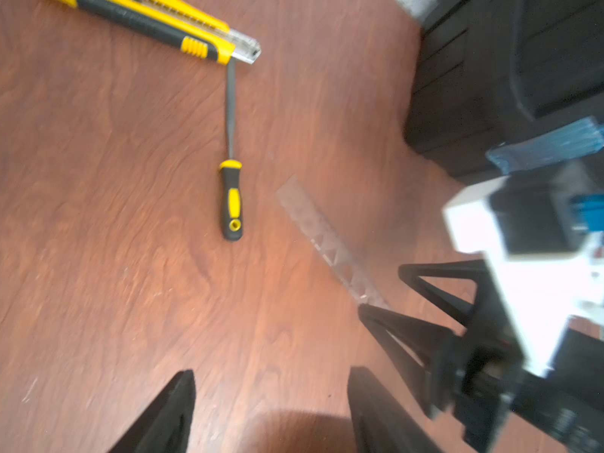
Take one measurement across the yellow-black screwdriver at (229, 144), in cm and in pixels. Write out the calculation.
Physical size ≈ 15.0 cm
Endpoints: (228, 62), (232, 241)
Apparent size = √((232 - 228)² + (241 - 62)²) = 179 px
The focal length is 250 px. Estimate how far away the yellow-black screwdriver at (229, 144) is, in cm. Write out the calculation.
Depth = focal length × physical size / apparent size = 250 × 15.0 / 179 = 20.9 cm
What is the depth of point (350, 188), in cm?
27.9
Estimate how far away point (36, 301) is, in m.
0.163
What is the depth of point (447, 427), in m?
0.317
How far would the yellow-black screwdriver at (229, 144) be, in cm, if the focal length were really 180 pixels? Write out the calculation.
Depth = focal length × physical size / apparent size = 180 × 15.0 / 179 = 15.1 cm
